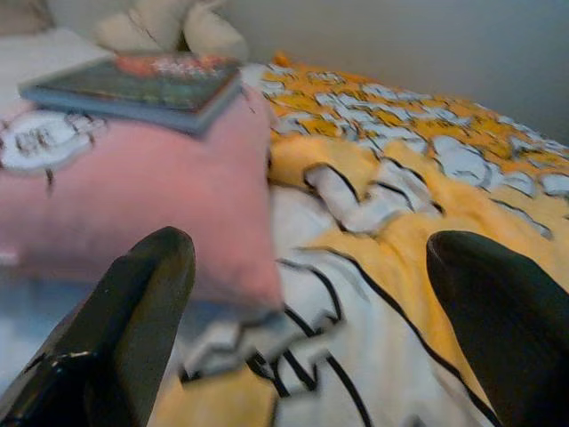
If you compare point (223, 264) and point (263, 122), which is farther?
point (263, 122)

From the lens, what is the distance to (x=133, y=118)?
0.284 m

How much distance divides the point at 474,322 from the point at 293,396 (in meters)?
0.198

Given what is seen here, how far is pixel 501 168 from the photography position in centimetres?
67.4

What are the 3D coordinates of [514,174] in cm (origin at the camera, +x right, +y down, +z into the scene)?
(41.6, -6.5, 65.4)

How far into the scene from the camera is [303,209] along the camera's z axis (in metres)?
0.438

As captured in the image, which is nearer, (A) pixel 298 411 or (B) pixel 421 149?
(A) pixel 298 411

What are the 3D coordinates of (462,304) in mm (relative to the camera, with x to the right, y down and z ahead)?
(43, 23, 87)

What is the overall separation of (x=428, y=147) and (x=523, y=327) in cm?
73.1

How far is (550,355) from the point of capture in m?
0.060

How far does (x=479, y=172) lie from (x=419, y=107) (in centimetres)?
51.5

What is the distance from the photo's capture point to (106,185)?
0.785ft

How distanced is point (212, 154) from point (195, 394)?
0.175 metres

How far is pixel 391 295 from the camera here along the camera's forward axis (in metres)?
0.303

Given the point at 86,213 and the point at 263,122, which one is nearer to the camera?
the point at 86,213

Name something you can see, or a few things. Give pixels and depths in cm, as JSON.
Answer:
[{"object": "blanket", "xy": [417, 232], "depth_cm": 36.1}]

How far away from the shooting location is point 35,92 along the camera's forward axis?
0.280 m

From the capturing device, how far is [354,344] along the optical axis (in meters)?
0.271
